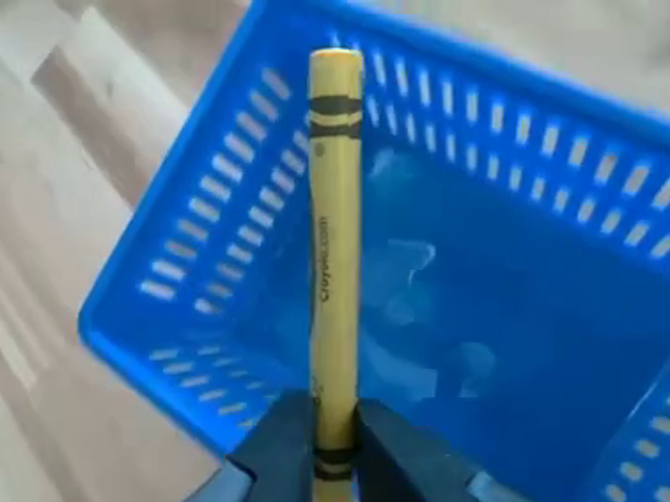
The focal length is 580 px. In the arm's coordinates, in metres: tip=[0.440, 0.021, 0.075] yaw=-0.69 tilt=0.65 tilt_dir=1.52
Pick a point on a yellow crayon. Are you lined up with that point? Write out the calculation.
Yellow crayon: at (332, 266)
Where the gripper would land, going straight down: (427, 413)
Offset right in the picture ≈ 0.004 m
Offset up in the picture ≈ 0.025 m
Picture right, in the arm's axes = (cos(yaw), sin(yaw)) = (cos(-0.69), sin(-0.69)) = (0.771, -0.637)
Picture up, in the arm's axes = (-sin(yaw), cos(yaw)) = (0.637, 0.771)
Move = offset right × picture right + offset up × picture up = 0.004 × (0.771, -0.637) + 0.025 × (0.637, 0.771) = (0.019, 0.017) m
Target = tip + move = (0.440, 0.021) + (0.019, 0.017) = (0.459, 0.038) m
Length of the move = √(0.019² + 0.017²) = 0.025 m
Lined up (within 0.02 m)? 0.025 ≥ 0.02, so no
